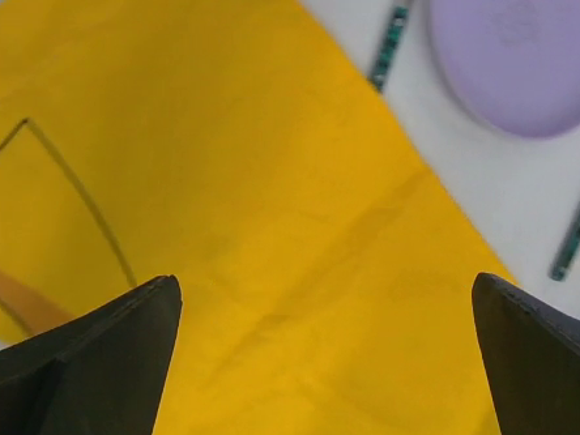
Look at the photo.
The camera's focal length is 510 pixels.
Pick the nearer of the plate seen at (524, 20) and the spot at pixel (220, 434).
The spot at pixel (220, 434).
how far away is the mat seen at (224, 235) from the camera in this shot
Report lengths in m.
Approx. 0.367 metres.
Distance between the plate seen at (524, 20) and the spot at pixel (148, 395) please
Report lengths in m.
Approx. 0.444 metres.
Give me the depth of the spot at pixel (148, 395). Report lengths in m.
Approx. 0.126 metres.
